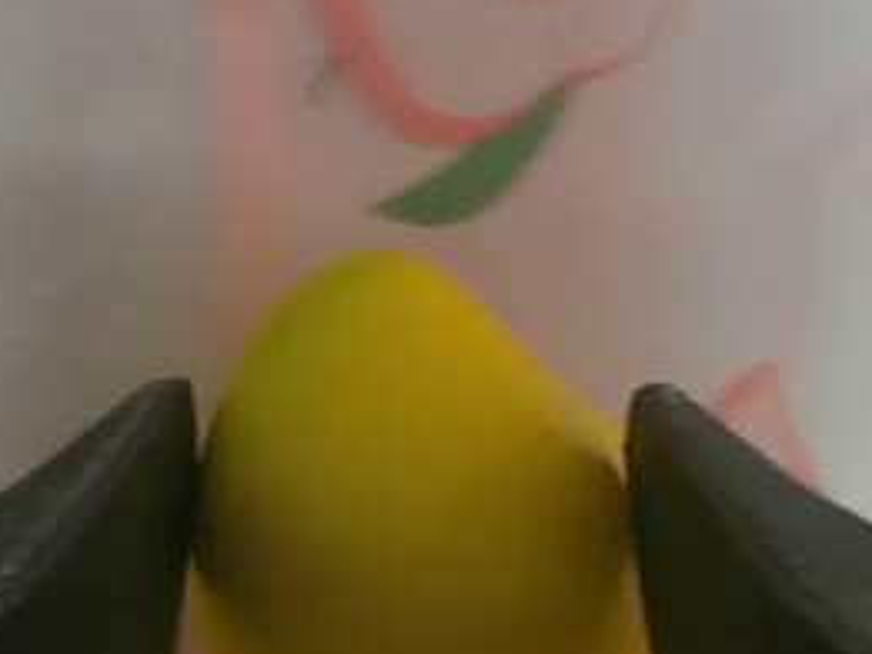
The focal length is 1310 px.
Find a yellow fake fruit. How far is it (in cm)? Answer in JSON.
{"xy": [415, 558], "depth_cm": 13.2}
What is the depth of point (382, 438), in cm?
13.6
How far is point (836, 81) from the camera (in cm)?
22.2
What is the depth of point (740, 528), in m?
0.10
